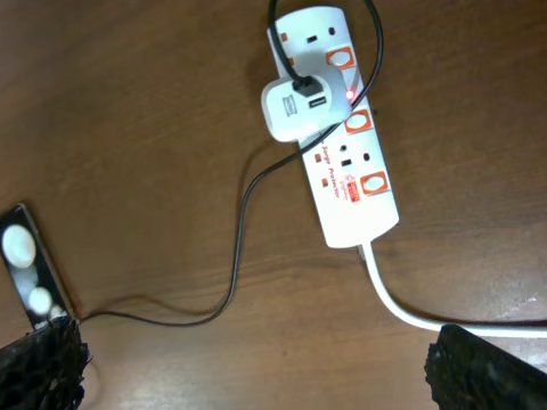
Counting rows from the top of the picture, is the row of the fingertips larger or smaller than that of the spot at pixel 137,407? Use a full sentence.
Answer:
The row number is smaller for the fingertips.
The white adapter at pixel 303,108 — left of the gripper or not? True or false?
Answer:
False.
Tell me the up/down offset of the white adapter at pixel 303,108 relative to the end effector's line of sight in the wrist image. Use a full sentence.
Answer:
Viewed through the wrist-mounted camera, the white adapter at pixel 303,108 is displaced vertically from the gripper's boresight by 0.019m up.
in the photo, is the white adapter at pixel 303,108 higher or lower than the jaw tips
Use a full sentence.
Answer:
The white adapter at pixel 303,108 is higher in the photo.
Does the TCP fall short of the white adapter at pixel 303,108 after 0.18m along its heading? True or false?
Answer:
True.
